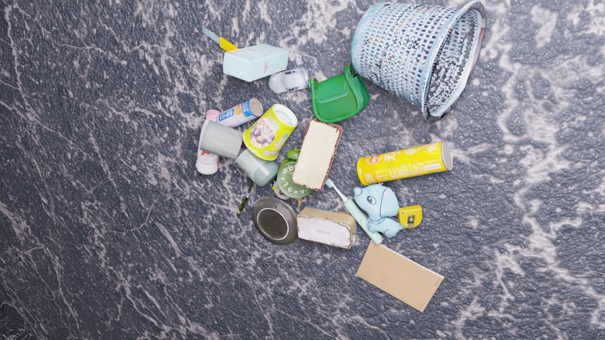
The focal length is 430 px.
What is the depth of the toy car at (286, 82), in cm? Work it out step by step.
Opposite edges: (268, 84), (308, 77)
Physical span parallel to the image plane: about 10.3 cm
Apparent span = sqrt((308 - 268)^2 + (84 - 77)^2) = 41 px
Distance from the camera = focal length * physical span / apparent span = 430 * 10.3 / 41 = 108.0 cm
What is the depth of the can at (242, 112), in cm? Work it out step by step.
Opposite edges: (218, 123), (261, 103)
Physical span parallel to the image plane: about 13.0 cm
Apparent span = sqrt((261 - 218)^2 + (123 - 103)^2) = 47 px
Distance from the camera = focal length * physical span / apparent span = 430 * 13.0 / 47 = 118.9 cm
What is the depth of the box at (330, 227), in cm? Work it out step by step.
Opposite edges: (297, 221), (356, 232)
Physical span parallel to the image plane: about 17.0 cm
Apparent span = sqrt((356 - 297)^2 + (232 - 221)^2) = 60 px
Distance from the camera = focal length * physical span / apparent span = 430 * 17.0 / 60 = 121.8 cm
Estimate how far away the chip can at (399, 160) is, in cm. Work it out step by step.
Opposite edges: (357, 172), (452, 154)
Physical span parallel to the image plane: about 22.6 cm
Apparent span = sqrt((452 - 357)^2 + (172 - 154)^2) = 97 px
Distance from the camera = focal length * physical span / apparent span = 430 * 22.6 / 97 = 100.2 cm
